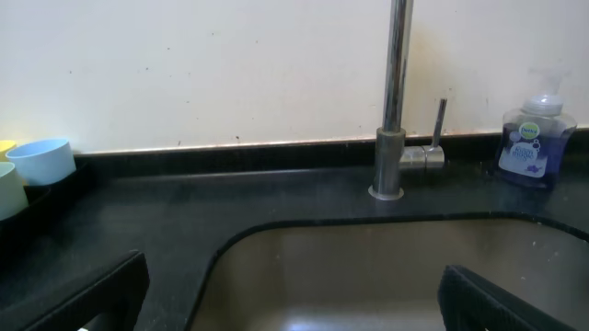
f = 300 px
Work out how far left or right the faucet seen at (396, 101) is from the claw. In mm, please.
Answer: 120 right
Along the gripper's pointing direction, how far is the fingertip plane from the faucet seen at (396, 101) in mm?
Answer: 294
